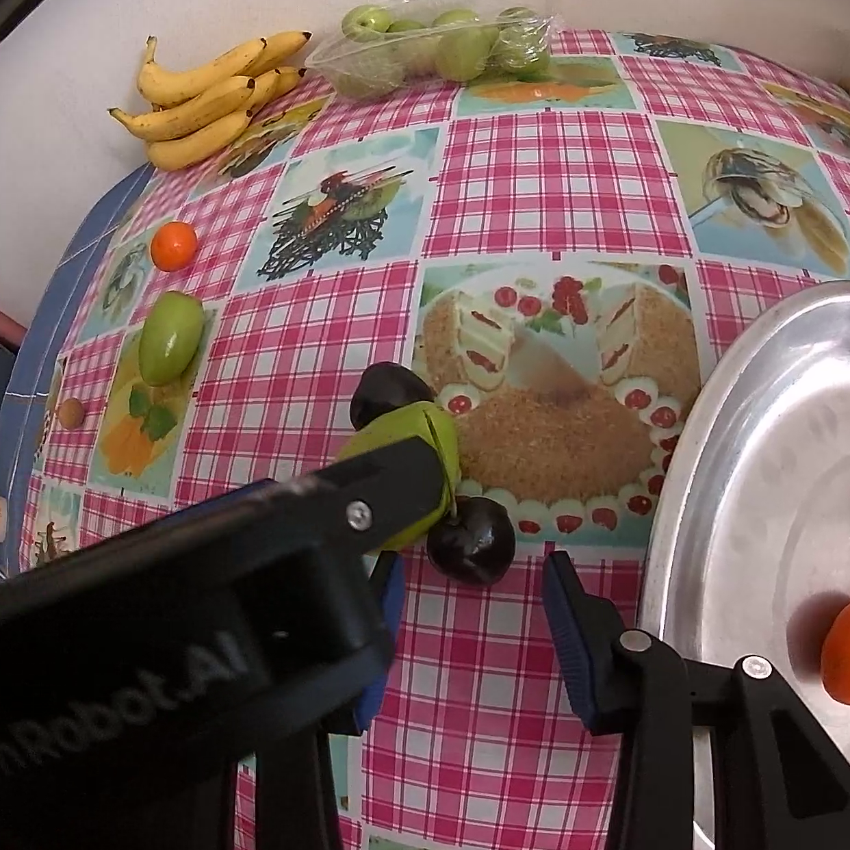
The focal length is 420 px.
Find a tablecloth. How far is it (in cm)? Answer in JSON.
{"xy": [540, 163], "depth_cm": 17.9}
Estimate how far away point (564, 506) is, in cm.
13.9
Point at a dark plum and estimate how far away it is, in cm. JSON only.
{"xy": [471, 541], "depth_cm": 12.3}
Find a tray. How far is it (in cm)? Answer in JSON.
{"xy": [814, 367], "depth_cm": 11.9}
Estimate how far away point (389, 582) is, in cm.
10.5
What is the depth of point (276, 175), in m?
0.230
